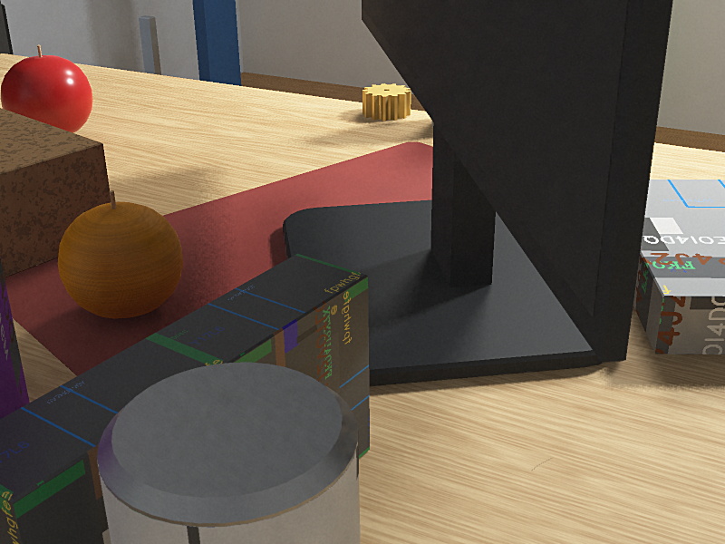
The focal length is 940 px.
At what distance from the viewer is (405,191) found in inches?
27.98

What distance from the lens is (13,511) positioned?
0.867ft

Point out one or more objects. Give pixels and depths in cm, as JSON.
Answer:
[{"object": "gear", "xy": [386, 102], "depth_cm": 86.6}, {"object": "monitor", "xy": [538, 162], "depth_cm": 33.5}]

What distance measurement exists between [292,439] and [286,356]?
122mm

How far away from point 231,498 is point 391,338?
286 mm

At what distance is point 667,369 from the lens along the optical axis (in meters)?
0.48

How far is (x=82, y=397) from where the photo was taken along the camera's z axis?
307 millimetres

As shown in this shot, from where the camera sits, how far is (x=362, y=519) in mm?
385

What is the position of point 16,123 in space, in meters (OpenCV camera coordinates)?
(-0.241, -0.103, 0.653)

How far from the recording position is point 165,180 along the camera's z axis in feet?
2.43

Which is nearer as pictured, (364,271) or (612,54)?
(612,54)

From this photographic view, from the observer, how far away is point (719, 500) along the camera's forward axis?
15.46 inches

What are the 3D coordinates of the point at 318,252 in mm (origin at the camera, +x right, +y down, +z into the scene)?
(-28, -12, 592)

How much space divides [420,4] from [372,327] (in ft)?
0.60

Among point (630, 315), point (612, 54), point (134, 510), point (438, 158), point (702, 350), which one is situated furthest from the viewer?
point (438, 158)

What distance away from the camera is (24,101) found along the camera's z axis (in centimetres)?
79.2

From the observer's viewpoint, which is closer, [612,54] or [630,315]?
[612,54]

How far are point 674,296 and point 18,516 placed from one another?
34.1 cm
